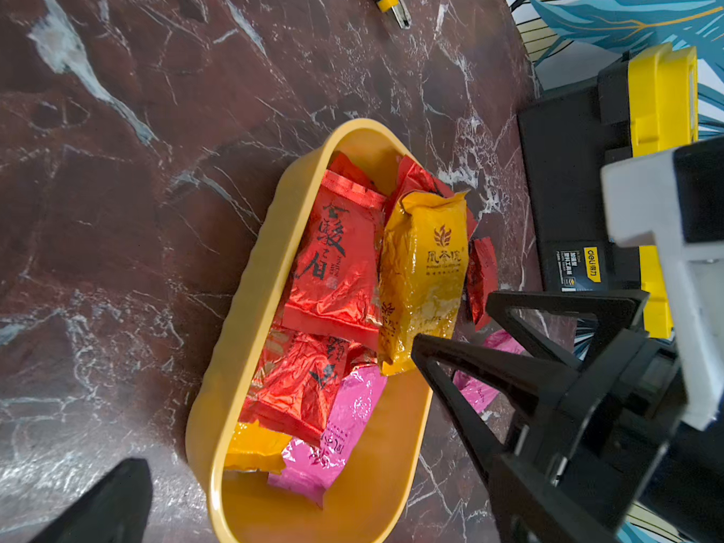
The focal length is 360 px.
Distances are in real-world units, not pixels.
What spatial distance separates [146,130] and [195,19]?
7.5 centimetres

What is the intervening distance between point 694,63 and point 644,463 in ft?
1.90

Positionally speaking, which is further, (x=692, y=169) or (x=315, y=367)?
(x=315, y=367)

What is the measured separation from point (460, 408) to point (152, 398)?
16.6 cm

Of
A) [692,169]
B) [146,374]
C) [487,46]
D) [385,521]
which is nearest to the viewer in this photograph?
[692,169]

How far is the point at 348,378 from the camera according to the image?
25.8cm

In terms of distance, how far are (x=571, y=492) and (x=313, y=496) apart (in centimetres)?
16.4

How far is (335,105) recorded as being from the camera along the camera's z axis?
296 mm

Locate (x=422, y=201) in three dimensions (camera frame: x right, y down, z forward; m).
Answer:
(0.035, -0.039, 0.222)

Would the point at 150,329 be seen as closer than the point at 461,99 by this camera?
Yes

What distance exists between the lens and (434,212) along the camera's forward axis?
224mm

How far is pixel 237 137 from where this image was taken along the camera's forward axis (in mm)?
230

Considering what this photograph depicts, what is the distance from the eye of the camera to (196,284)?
8.29 inches

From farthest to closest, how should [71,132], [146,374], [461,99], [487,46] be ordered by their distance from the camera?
1. [487,46]
2. [461,99]
3. [146,374]
4. [71,132]

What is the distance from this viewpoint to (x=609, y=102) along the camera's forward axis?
484 mm

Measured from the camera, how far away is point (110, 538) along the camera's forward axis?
73 millimetres

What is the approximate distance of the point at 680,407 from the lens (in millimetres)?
140

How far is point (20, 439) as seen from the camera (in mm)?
149

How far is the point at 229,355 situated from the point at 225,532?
0.246 feet

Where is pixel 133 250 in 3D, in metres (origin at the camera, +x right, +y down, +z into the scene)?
(-0.126, -0.011, 0.184)

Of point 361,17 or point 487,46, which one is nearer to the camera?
point 361,17

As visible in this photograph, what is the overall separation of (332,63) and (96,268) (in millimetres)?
228

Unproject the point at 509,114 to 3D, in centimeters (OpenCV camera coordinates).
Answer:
(20.9, -21.4, 55.2)
